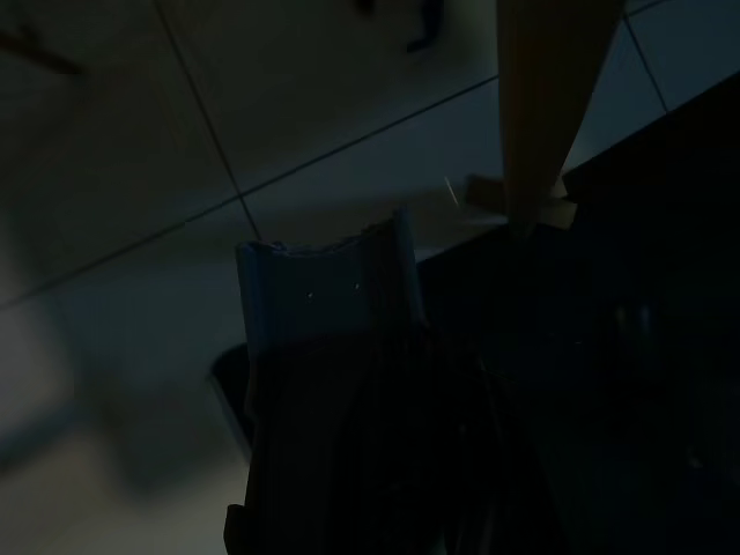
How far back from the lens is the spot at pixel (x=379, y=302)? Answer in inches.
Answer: Close to 5 inches.
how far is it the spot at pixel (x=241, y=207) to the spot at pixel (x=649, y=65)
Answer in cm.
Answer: It comes to 61 centimeters.
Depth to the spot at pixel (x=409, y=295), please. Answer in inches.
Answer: Looks like 5 inches.
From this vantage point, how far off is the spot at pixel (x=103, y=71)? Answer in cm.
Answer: I'd say 76 centimeters.
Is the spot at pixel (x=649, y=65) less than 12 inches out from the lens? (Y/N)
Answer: N
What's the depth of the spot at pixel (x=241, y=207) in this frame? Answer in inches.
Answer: That's 27 inches.
